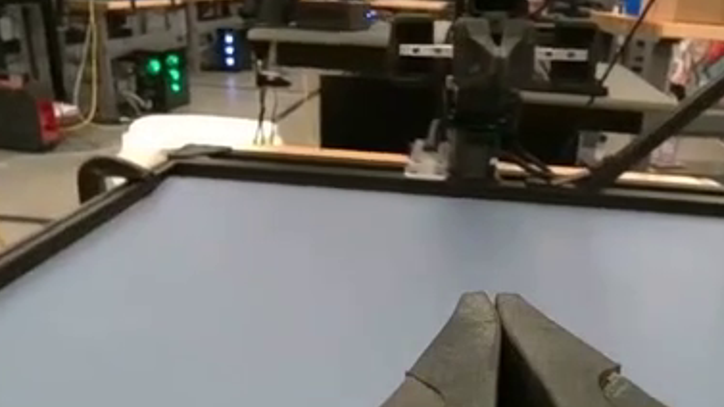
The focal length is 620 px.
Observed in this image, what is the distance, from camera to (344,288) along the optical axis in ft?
1.793

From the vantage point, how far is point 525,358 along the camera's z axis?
7.9cm

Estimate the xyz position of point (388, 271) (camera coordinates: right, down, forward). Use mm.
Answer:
(26, 63, 576)

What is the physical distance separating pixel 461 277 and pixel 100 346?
0.974 ft

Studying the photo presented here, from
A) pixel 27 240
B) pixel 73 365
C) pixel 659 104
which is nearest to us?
pixel 73 365

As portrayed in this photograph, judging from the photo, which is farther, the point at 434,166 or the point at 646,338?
the point at 434,166

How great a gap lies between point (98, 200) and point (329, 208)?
9.89 inches

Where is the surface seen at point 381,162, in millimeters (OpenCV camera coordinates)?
(29, -57, 875)

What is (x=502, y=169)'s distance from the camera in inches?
32.04

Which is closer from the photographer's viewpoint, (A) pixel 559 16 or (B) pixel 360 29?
(A) pixel 559 16

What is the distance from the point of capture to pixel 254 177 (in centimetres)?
85.1

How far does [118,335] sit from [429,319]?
0.232 metres

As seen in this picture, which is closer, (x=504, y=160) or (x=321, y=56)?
(x=504, y=160)

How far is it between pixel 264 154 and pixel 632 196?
506 millimetres

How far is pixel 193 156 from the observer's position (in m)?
0.897

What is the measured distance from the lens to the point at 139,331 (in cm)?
47.9

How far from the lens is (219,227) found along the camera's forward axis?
0.687 meters

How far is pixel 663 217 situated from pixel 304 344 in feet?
1.573

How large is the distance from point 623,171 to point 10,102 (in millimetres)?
4499

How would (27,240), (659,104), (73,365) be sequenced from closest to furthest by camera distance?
(73,365) → (27,240) → (659,104)

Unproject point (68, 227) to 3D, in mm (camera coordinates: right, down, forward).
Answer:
(-288, 25, 652)

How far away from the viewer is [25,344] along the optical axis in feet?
1.523

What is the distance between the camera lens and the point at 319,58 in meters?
1.222
